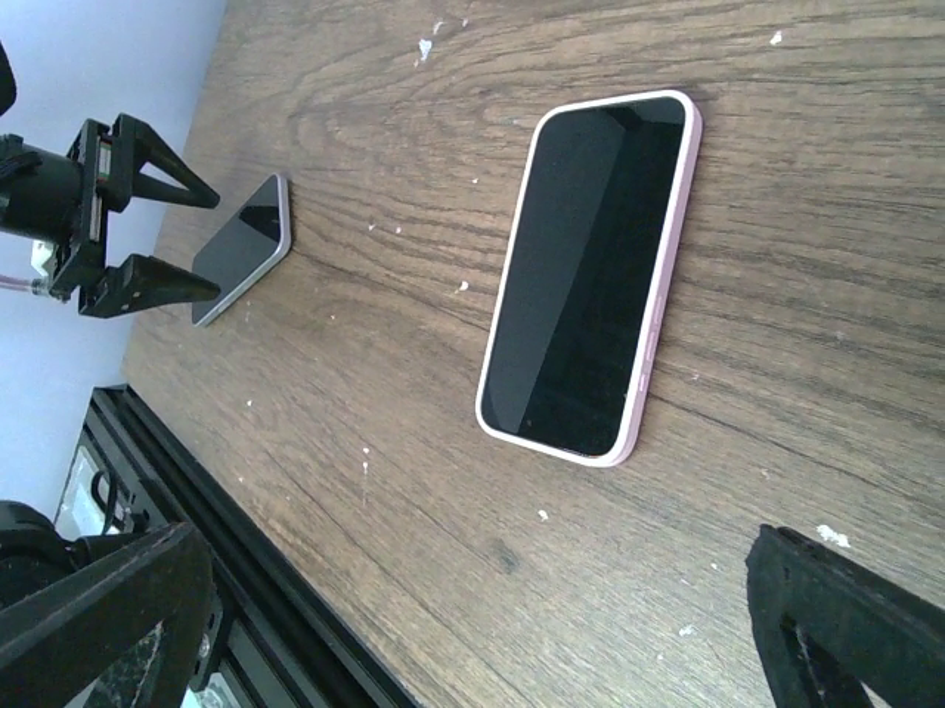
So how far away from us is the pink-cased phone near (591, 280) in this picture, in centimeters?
23.4 centimeters

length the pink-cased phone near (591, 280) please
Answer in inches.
6.0 inches

